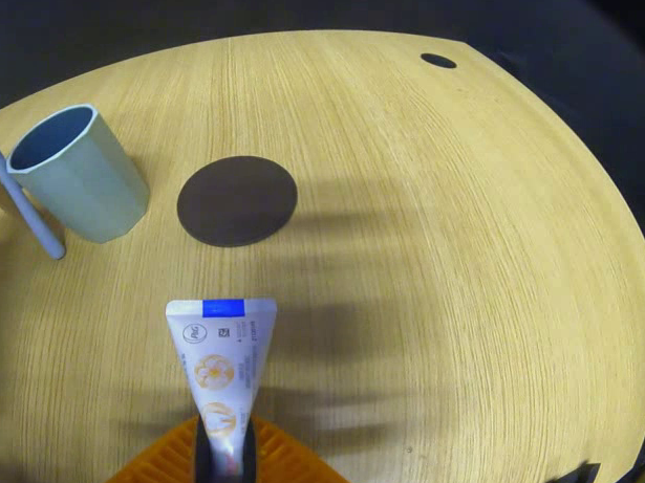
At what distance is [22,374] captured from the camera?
6.24 inches

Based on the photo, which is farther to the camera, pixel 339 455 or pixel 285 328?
pixel 285 328

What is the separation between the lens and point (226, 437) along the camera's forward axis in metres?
0.107

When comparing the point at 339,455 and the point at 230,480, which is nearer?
the point at 230,480

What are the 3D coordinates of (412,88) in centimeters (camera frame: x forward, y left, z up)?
(34.5, -11.3, 19.3)

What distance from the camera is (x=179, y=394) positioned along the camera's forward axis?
0.164 metres

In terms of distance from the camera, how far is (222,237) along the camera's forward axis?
0.228m

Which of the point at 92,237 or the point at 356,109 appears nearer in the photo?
the point at 92,237

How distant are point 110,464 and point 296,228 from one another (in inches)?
8.33

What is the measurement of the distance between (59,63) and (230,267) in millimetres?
609

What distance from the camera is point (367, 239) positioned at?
0.231m

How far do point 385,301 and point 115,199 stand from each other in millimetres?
193

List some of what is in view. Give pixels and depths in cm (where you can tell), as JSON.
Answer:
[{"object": "worktop", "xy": [436, 311], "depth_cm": 20.3}, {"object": "pale blue cup", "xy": [80, 172], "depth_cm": 16.9}, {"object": "toothpaste", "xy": [219, 366], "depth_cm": 10.4}, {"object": "toothbrush", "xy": [8, 176]}, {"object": "dark round coaster", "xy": [237, 200], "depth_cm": 24.7}]

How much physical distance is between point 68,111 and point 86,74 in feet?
1.340

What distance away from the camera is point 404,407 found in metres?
0.169

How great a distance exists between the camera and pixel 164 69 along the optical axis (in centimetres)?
39.4

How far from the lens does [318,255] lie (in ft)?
0.732

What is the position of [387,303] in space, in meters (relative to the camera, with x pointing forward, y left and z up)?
(0.205, -0.041, -0.040)
